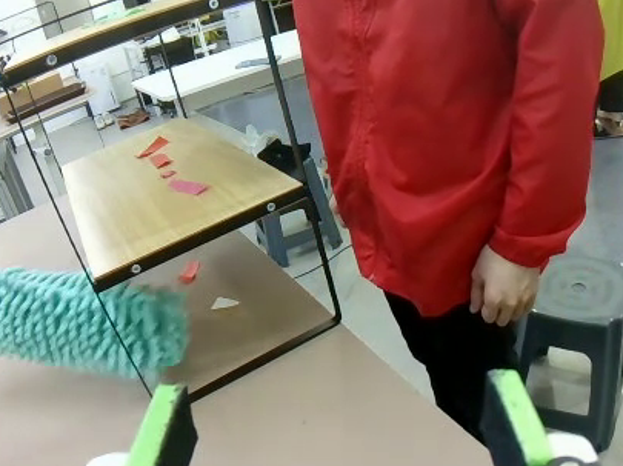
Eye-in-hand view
What's the camera's distance to the black stool at (x=583, y=308) in inches?
It's 42.1 inches away.
How far is the black stool at (x=583, y=308) located from the shelf at (x=157, y=177) in inches?
About 35.9 inches, straight-line.
Does point (x=609, y=151) or the shelf at (x=157, y=177) sit farther from the camera?
Point (x=609, y=151) is the more distant one.
From where this photo was taken, how far away is point (x=23, y=386) in inches?
Depth: 22.9 inches.
If I'm looking through this camera, how far away is point (x=309, y=374) in inches?
Looks like 20.2 inches.
